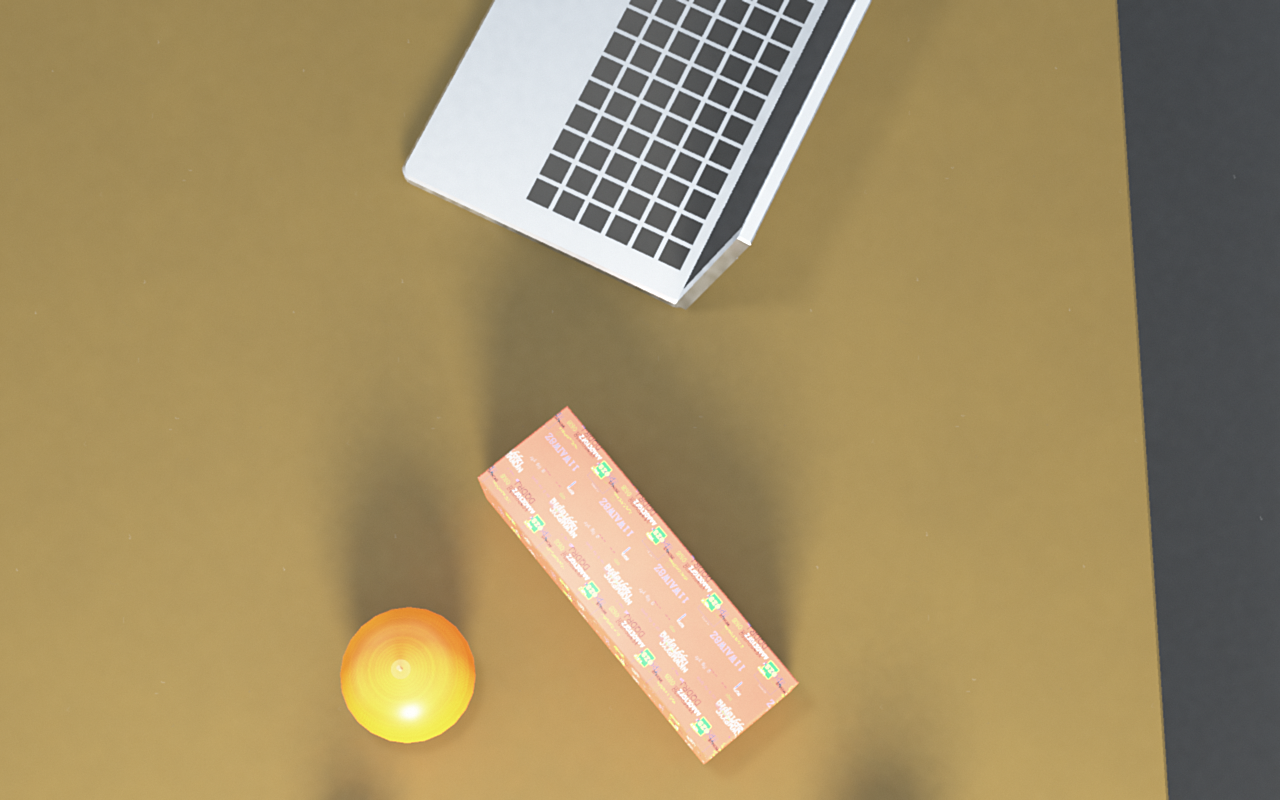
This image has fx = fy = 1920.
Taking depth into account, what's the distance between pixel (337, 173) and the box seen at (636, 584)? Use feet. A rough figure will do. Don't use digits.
one foot

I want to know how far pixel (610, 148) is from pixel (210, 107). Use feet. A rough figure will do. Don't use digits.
one foot

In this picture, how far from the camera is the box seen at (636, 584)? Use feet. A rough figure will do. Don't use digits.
four feet

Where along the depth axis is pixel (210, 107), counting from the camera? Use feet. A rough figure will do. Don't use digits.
four feet

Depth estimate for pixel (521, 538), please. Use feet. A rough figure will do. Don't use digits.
four feet

